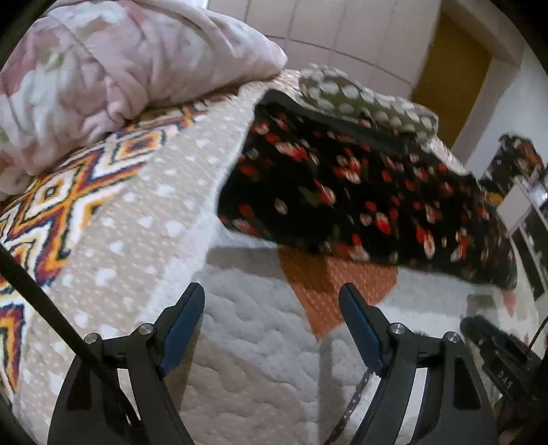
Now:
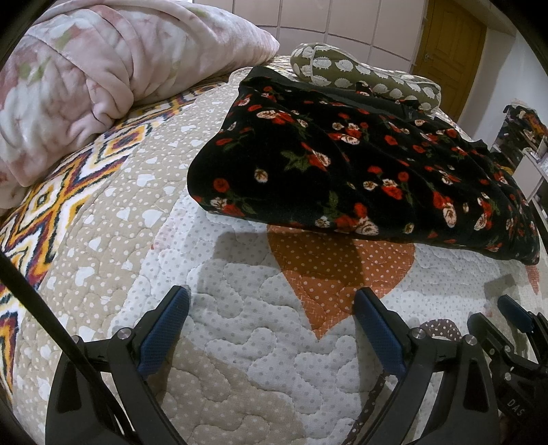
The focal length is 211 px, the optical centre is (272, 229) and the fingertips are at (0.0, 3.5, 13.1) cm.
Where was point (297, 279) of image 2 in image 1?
[301, 292]
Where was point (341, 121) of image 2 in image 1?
[345, 155]
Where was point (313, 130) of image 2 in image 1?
[323, 167]
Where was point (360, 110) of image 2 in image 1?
[363, 146]
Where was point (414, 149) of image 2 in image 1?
[406, 186]
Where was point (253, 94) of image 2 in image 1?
[270, 122]
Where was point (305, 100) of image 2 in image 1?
[314, 132]
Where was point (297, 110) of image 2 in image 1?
[307, 141]
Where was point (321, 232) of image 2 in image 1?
[321, 255]
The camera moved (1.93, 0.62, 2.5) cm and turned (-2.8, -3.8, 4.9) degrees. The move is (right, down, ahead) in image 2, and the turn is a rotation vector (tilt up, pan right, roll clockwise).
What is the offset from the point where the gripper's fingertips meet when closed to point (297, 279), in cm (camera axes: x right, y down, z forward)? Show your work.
Match in image 1: (301, 292)
Lens distortion: small
Corrected for the turn = (301, 292) rotated by (2.8, 3.8, -4.9) degrees = (320, 278)
Shift in x = 320 - 297 = 23 px
Pixels from centre = 320 - 272 = 48 px
Depth = (focal length * move right - pixels from centre * move ahead) / shift = (211 * 1.93 - 48 * 2.5) / 23 = (407.23 - 120) / 23 = 287.23 / 23 = 12.5 cm
Right of the camera = (x - centre x) * depth / focal length = (297 - 272) * 12.5 / 211 = 1.5 cm
Down from the camera = (y - centre y) * depth / focal length = (279 - 229) * 12.5 / 211 = 3.0 cm
Offset = (right, down, depth) - fingertips = (1.5, 3.0, 12.5) - (0.0, 3.5, 13.1) = (1.5, -0.5, -0.6) cm
Would the fingertips close on that exact spot? yes
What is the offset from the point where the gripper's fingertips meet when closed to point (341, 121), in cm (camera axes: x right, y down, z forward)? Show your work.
Match in image 1: (345, 155)
Lens distortion: too large to triangulate
Depth by eye ≈ 17.1 cm
Right of the camera ≈ 6.5 cm
Down from the camera ≈ -10.1 cm
Offset = (right, down, depth) - fingertips = (6.5, -10.1, 17.1) - (0.0, 3.5, 13.1) = (6.5, -13.6, 4.0) cm
Would the fingertips close on that exact spot? no
